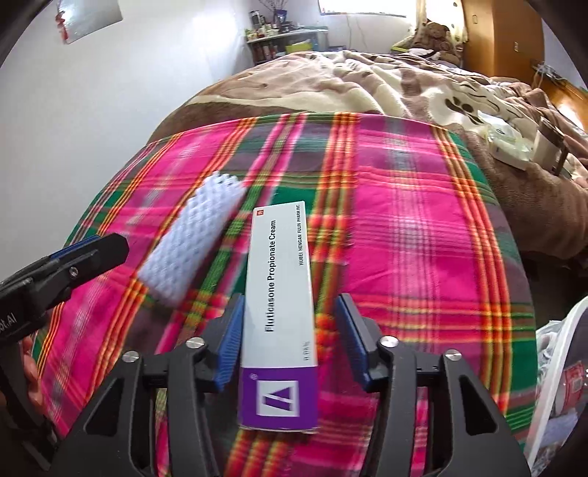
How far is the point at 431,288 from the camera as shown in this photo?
0.117m

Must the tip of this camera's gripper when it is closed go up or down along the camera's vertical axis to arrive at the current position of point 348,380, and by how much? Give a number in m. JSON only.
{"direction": "down", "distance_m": 0.034}

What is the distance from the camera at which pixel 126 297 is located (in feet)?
0.511

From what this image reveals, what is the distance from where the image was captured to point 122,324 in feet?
0.460

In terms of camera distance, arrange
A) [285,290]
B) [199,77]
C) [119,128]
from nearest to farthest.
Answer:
[285,290], [119,128], [199,77]

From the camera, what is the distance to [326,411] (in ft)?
0.296

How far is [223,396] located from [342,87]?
0.645 m

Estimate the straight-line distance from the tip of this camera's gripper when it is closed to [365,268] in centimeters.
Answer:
5.2

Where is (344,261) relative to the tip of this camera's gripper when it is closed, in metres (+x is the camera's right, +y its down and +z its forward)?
(0.035, -0.025, 0.011)

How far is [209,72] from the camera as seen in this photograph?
1292 millimetres

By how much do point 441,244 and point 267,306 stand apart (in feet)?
0.402

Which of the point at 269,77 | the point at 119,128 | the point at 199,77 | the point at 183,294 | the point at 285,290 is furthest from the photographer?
the point at 199,77

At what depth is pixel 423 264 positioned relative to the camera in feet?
0.419

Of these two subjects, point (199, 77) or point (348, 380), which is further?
point (199, 77)

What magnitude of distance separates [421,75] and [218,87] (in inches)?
24.69

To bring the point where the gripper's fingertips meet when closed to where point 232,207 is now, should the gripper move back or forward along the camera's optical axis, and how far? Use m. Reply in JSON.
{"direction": "forward", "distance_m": 0.049}

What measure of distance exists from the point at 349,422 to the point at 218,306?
0.343ft

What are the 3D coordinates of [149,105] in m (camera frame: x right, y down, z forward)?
(-0.821, -0.822, 0.975)

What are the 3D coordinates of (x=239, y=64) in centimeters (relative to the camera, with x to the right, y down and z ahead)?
(-44.1, -163.6, 154.9)

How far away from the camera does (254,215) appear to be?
0.491 feet

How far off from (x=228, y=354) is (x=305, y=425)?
43 mm

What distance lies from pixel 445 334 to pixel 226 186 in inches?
7.22

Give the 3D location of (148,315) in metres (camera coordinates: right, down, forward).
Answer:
(-0.106, 0.055, 0.143)

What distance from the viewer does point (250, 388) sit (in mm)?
82

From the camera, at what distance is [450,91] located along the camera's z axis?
399 mm

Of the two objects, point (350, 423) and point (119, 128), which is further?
point (119, 128)
